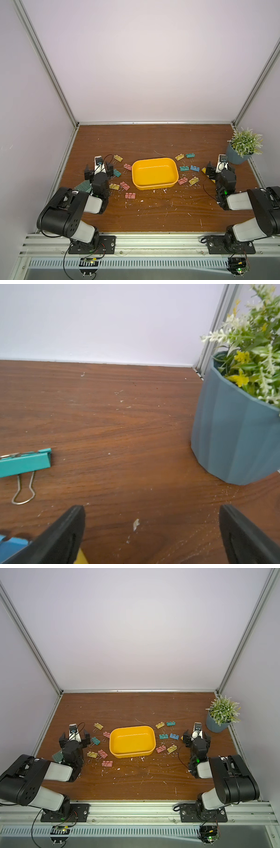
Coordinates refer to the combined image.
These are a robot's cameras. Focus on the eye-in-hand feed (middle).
**Question:** Must the end effector translate rightward to align with the teal clip at (21,464)?
**Answer:** nope

**Question:** How would you describe where the plant pot at (236,434) is, relative to the fingers, on all three gripper axes in cm? Round it.
**Answer:** right by 9 cm, up by 1 cm, forward by 8 cm

**Question:** Estimate how far from the lens the teal clip at (21,464) is. Measure in cm. Round it.
**Answer:** 18 cm

